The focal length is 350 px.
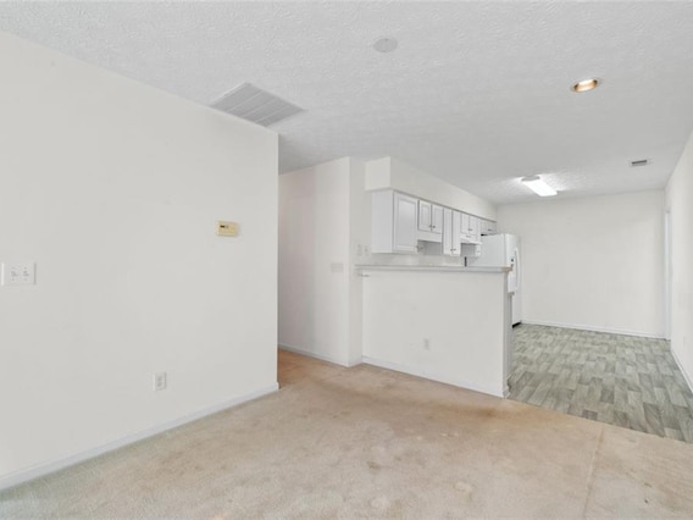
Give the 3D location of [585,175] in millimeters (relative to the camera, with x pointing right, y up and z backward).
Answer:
(3173, 1127, -4506)

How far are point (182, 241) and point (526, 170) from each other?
13.3 feet

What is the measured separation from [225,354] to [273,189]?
4.80 feet

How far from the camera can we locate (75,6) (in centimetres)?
173

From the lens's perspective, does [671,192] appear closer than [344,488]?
No

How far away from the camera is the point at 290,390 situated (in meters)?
3.23

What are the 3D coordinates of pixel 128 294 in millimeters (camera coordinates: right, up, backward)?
(-1414, -226, -2344)

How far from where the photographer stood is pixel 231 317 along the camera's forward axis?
9.45 ft

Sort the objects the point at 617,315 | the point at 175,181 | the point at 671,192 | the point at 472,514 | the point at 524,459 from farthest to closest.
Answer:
1. the point at 617,315
2. the point at 671,192
3. the point at 175,181
4. the point at 524,459
5. the point at 472,514

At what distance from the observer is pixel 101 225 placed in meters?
2.24

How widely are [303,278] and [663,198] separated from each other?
5.75m

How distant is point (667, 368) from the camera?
149 inches

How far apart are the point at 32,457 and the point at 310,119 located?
2.83m

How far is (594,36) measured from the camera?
1.78m

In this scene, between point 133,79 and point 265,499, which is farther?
point 133,79

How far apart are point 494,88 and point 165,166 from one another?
7.72 ft

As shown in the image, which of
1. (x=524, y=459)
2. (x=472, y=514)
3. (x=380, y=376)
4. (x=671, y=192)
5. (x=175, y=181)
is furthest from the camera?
(x=671, y=192)

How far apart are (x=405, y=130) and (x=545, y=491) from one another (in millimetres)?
2799

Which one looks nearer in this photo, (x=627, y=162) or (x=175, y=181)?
(x=175, y=181)

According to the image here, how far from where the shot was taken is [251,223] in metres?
3.03

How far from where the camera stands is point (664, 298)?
17.2ft

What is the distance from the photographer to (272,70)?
87.1 inches

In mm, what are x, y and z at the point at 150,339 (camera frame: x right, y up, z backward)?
(-1326, -543, -2437)
